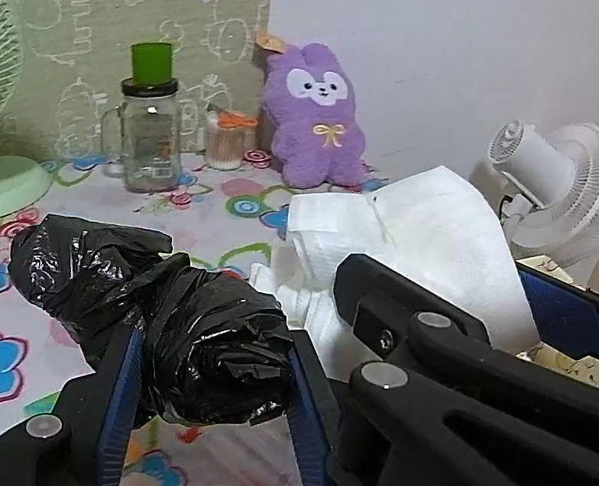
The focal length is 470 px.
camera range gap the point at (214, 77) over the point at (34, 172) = 116 mm.
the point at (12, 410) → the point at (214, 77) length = 544 mm.
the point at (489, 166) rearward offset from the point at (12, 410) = 655 mm.
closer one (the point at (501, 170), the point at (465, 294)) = The point at (465, 294).
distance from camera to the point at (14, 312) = 354 mm.
